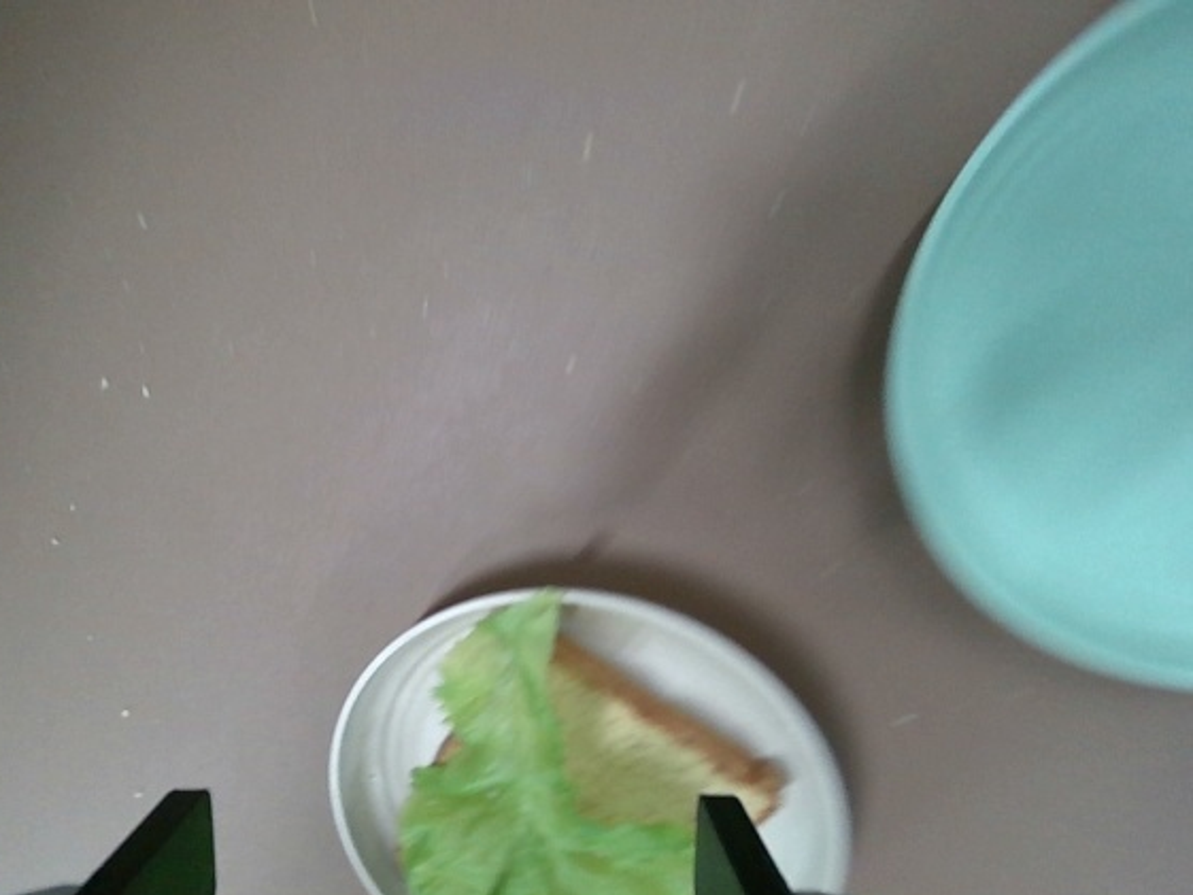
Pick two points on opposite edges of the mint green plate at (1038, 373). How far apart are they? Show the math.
True size ~ 15.9 cm
Edges: (1039, 75), (1039, 645)
Size in the image = 645 - 75 = 570 px
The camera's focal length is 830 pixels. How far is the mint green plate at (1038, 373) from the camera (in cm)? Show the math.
Depth = focal length * true size / size in the image = 830 * 15.9 / 570 = 23.2 cm
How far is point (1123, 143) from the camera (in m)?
0.218
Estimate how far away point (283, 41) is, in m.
0.270
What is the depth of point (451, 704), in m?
0.306
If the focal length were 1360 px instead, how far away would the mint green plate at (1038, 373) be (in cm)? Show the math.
Depth = focal length * true size / size in the image = 1360 * 15.9 / 570 = 37.9 cm
